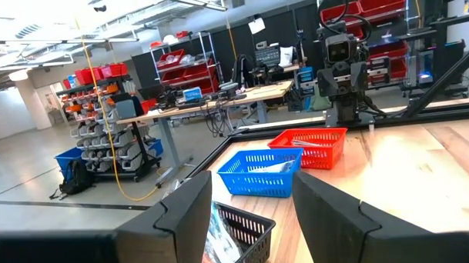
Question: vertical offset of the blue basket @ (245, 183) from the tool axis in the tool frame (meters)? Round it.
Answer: Down by 0.19 m.

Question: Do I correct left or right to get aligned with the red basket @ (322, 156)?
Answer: Right.

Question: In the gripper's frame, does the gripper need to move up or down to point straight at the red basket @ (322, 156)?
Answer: Down.

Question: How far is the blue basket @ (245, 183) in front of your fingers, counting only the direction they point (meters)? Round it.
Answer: 0.33 m.

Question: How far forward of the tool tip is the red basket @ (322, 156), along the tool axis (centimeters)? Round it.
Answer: 37 cm.

